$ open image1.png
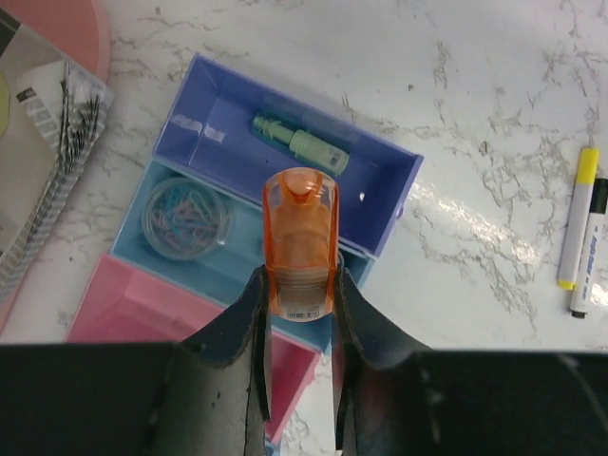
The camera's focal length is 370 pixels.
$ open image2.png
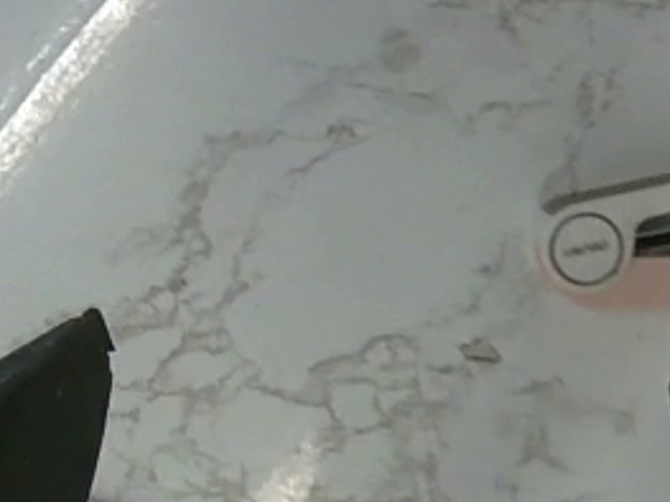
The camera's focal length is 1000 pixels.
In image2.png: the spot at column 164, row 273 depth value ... 12.3 inches
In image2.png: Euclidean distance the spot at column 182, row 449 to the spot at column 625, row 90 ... 7.0 inches
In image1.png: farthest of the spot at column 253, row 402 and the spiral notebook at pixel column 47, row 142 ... the spiral notebook at pixel column 47, row 142
